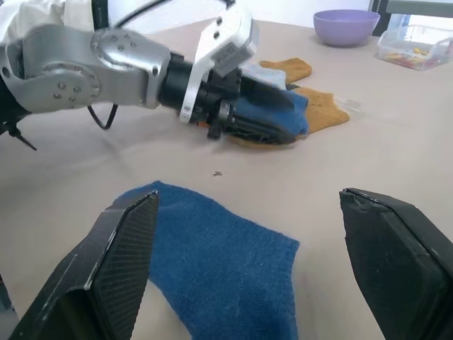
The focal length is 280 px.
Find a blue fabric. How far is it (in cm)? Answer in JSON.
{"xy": [270, 108], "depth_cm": 30.0}
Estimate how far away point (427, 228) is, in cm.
6.7
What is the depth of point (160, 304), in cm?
16.8
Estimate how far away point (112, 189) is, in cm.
25.4
